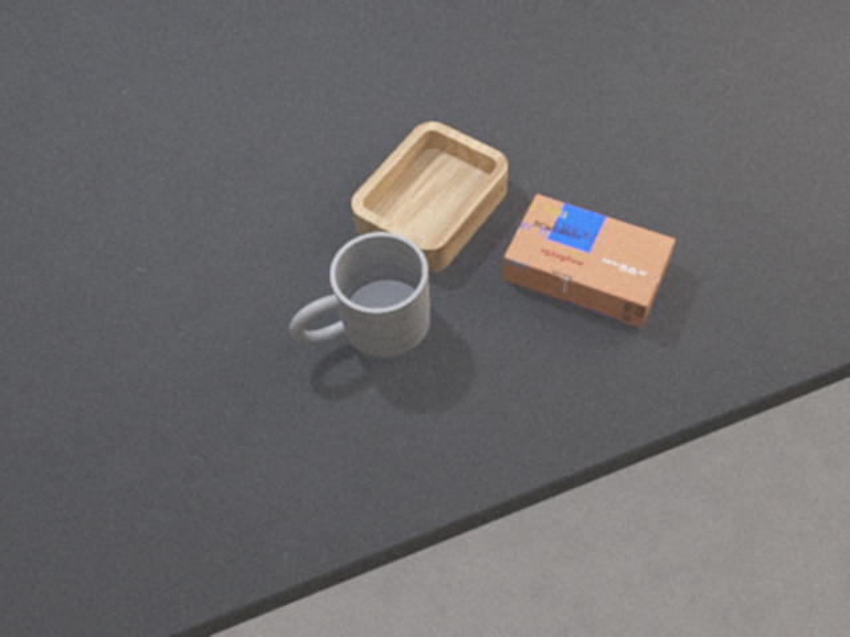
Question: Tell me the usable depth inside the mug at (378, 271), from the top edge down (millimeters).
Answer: 60 mm

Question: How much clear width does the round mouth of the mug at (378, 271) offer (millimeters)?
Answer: 67 mm

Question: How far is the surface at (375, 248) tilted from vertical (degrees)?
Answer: 0 deg

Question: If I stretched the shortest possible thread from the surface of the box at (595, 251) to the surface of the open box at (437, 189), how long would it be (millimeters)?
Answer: 35 mm

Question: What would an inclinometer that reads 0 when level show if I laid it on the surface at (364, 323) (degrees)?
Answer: 89 deg

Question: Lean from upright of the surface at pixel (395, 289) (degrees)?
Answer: 90 deg

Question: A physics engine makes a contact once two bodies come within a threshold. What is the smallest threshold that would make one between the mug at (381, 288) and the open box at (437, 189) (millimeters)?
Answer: 19 mm

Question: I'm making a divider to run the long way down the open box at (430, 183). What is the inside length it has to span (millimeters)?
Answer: 104 mm

